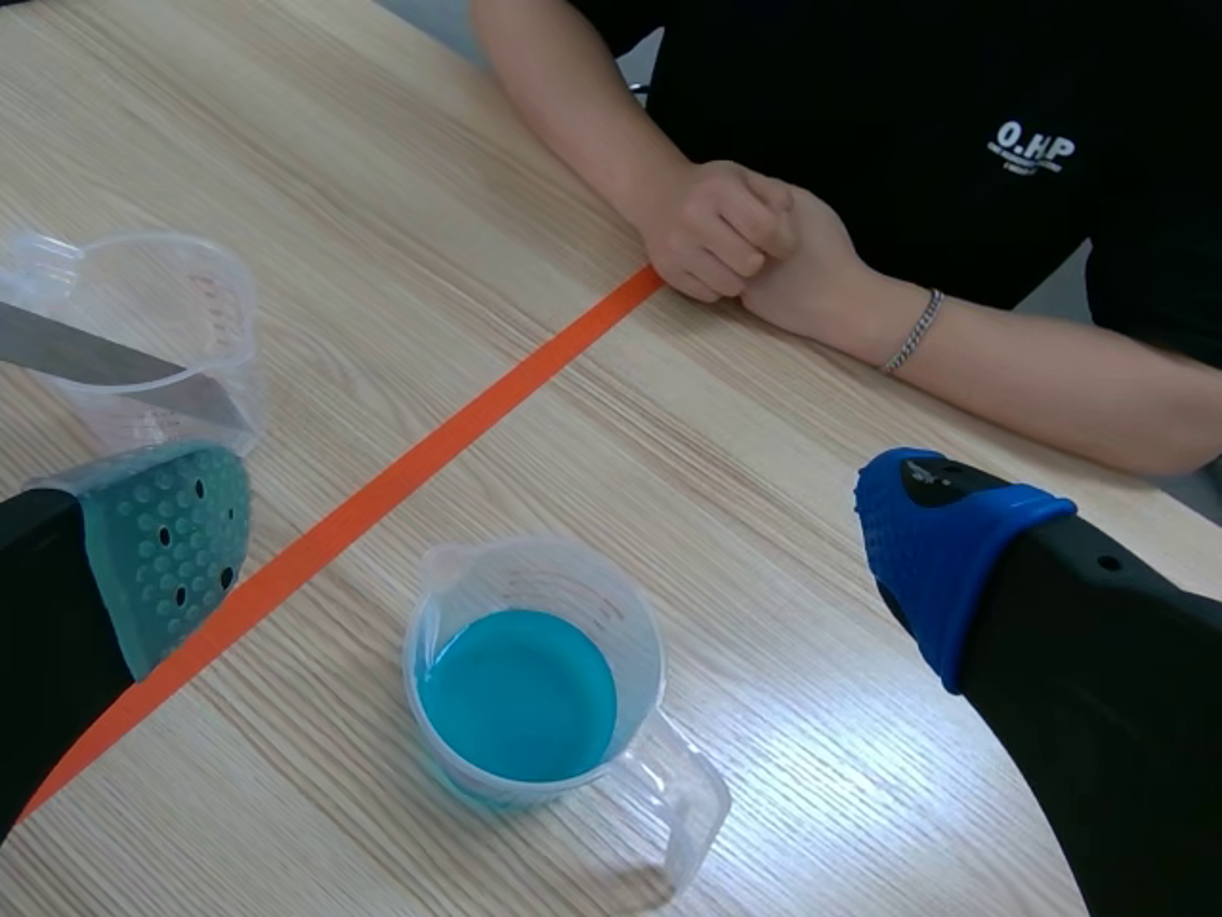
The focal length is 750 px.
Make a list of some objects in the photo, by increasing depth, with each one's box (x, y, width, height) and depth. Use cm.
- clear plastic measuring cup: [403, 539, 328, 355]; 30.5 cm
- orange tape strip: [21, 267, 642, 551]; 34.5 cm
- clear plastic measuring cup: [0, 233, 265, 222]; 36.1 cm

